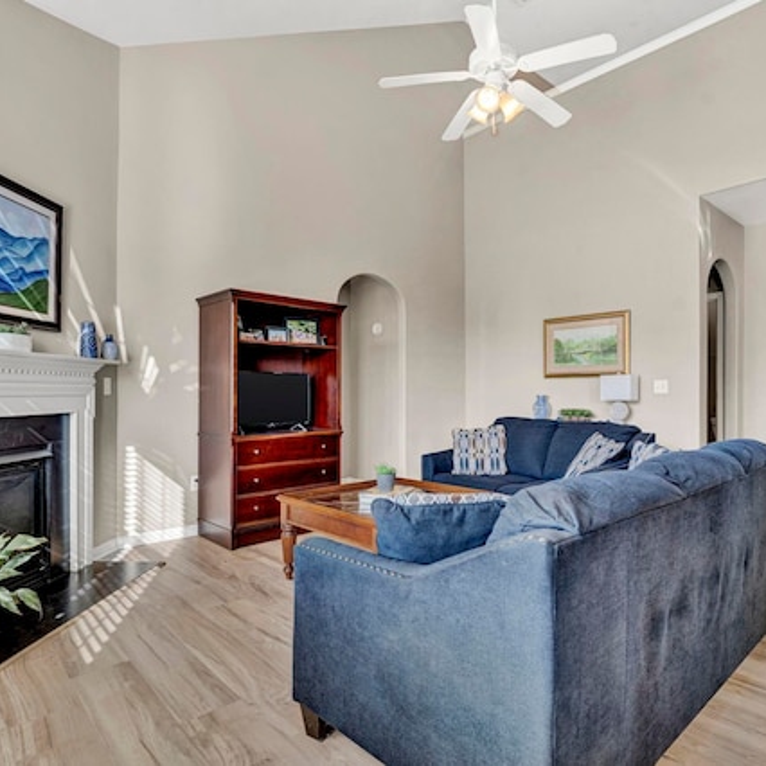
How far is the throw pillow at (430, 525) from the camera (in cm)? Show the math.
Edges: (370, 508), (505, 506)
Physical size ≈ 38.7 cm
Size in pixels = √((505 - 370)² + (508 - 506)²) = 135 px
Focal length ≈ 560 px
Distance = focal length × physical size / size in pixels = 560 × 38.7 / 135 = 160.5 cm
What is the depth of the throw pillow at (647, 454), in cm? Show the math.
Edges: (628, 468), (668, 449)
Physical size ≈ 27.5 cm
Size in pixels = √((668 - 628)² + (468 - 449)²) = 44 px
Distance = focal length × physical size / size in pixels = 560 × 27.5 / 44 = 350.0 cm
